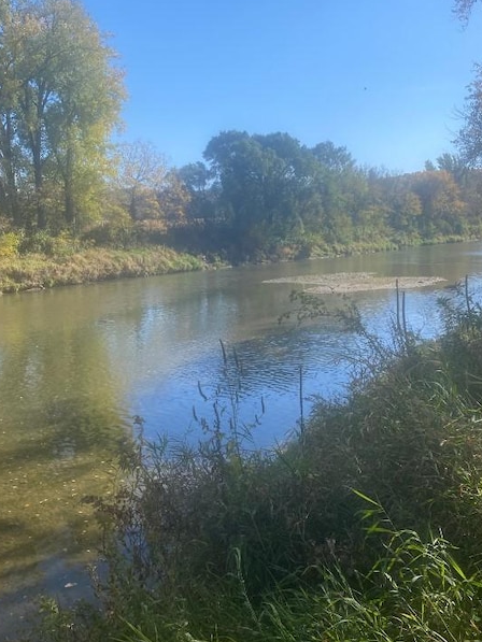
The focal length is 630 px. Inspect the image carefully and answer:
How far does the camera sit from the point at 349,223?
52.0m

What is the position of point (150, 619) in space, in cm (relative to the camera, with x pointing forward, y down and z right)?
(289, 130, -40)

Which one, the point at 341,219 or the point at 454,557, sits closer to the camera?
the point at 454,557

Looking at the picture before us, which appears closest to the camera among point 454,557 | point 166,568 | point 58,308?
point 454,557

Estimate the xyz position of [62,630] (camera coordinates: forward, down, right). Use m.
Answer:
(3.05, 1.42, -0.81)

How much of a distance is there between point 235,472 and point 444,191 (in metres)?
52.0

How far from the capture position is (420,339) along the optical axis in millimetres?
6741

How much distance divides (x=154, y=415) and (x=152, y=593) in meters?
5.19

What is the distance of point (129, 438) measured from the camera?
7.69 meters

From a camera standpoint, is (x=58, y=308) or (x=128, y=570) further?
(x=58, y=308)

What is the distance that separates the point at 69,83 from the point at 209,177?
17.8m

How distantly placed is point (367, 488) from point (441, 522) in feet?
1.59

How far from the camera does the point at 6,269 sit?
2697 cm

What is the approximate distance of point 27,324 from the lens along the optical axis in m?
17.6

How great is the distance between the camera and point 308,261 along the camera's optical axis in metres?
41.8

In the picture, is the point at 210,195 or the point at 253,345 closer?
the point at 253,345

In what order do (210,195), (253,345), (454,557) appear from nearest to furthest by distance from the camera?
1. (454,557)
2. (253,345)
3. (210,195)

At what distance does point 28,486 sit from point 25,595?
79.6 inches

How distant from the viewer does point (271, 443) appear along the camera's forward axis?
694 cm

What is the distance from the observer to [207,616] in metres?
3.09

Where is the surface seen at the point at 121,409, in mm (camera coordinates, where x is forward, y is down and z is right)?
(9017, 1221, -1674)

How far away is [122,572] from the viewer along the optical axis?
3.54 m

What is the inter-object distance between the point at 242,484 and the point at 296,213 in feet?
145
